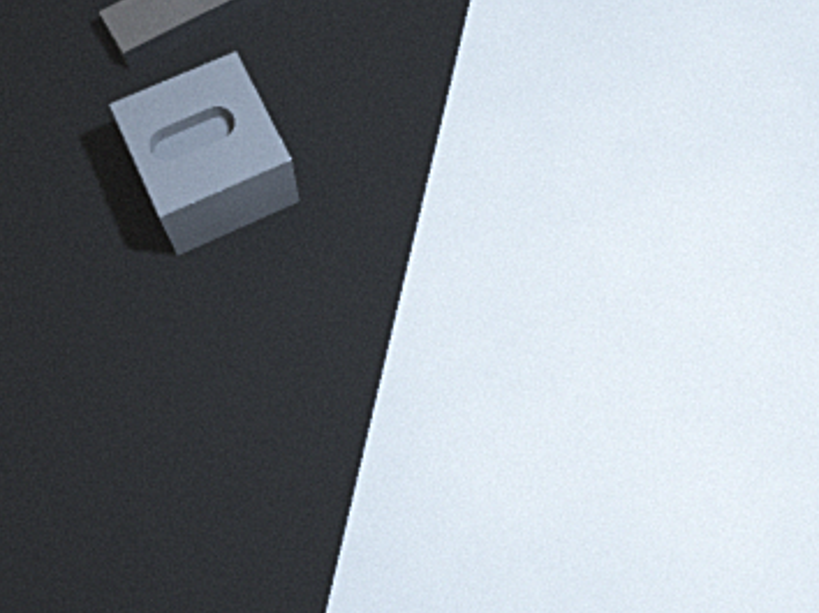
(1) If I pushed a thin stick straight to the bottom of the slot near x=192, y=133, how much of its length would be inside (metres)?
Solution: 0.01
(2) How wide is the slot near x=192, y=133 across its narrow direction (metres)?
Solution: 0.02
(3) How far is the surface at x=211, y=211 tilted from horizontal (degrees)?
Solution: 90
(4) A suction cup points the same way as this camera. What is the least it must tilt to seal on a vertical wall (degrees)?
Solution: 71
